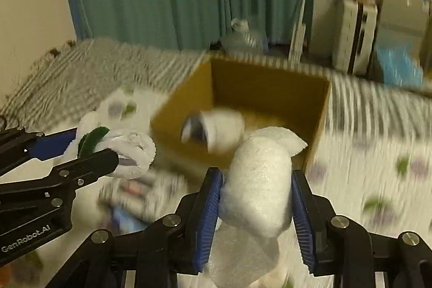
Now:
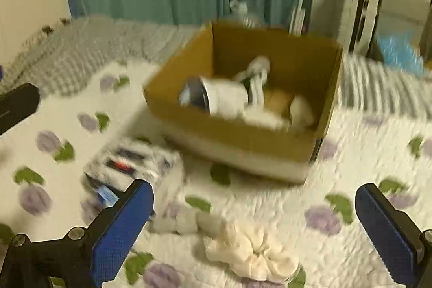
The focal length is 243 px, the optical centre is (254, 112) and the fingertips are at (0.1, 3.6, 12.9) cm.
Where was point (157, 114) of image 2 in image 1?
[163, 144]
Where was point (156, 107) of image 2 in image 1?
[161, 139]
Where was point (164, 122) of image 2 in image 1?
[169, 150]
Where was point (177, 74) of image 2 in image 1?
[179, 110]
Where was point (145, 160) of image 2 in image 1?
[154, 188]
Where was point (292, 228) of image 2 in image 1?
[283, 242]
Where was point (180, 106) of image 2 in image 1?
[181, 140]
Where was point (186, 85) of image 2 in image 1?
[188, 120]
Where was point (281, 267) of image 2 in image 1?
[272, 276]
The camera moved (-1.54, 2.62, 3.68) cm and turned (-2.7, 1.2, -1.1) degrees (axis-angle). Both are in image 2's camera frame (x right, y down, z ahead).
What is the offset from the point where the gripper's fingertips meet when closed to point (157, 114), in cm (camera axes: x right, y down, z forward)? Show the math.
Match in image 1: (163, 144)
Lens distortion: too large to triangulate
Estimated depth ≈ 28.5 cm
Right of the camera ≈ -12.0 cm
Down from the camera ≈ 0.3 cm
From the fingertips = (right, down, depth) - fingertips = (-12.0, 0.3, 28.5) - (0.1, 3.6, 12.9) = (-12.1, -3.3, 15.6) cm
If I closed now, would that point be between the fingertips? no
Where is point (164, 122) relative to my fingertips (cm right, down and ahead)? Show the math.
Match in image 1: (169, 150)
Lens distortion: too large to triangulate
Estimated depth ≈ 29.0 cm
Right of the camera ≈ -11.3 cm
Down from the camera ≈ 1.2 cm
From the fingertips = (right, down, depth) - fingertips = (-11.3, 1.2, 29.0) - (0.1, 3.6, 12.9) = (-11.4, -2.4, 16.1) cm
If I closed now, would that point be between the fingertips? no
